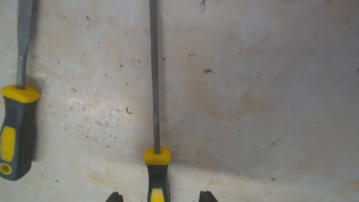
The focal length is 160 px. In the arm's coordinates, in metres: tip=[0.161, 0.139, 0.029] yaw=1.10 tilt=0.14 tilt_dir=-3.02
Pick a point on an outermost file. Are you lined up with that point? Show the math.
Outermost file: pixel (155, 88)
Spot straight below the gripper: (164, 177)
Offset right in the image ≈ -0.007 m
Offset up in the image ≈ 0.054 m
Image right, in the arm's axes = (cos(yaw), sin(yaw)) = (cos(1.10), sin(1.10)) = (0.454, 0.891)
Image up, in the arm's axes = (-sin(yaw), cos(yaw)) = (-0.891, 0.454)
Move = offset right × image right + offset up × image up = -0.007 × (0.454, 0.891) + 0.054 × (-0.891, 0.454) = (-0.051, 0.018) m
Goal = tip + move = (0.161, 0.139) + (-0.051, 0.018) = (0.110, 0.157) m
Length of the move = √((-0.051)² + 0.018²) = 0.054 m
Lined up (within 0.02 m)? 0.054 ≥ 0.02, so no
